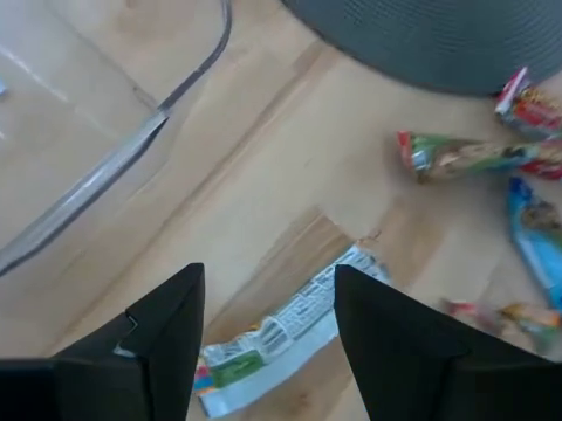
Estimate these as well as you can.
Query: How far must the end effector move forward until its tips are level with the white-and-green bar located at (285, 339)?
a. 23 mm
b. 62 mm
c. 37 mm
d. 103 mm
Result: b
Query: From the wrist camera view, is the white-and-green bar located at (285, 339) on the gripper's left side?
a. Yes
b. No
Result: b
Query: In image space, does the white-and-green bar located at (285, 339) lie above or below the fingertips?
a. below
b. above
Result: a
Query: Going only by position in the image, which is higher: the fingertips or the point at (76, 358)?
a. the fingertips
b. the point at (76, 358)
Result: a
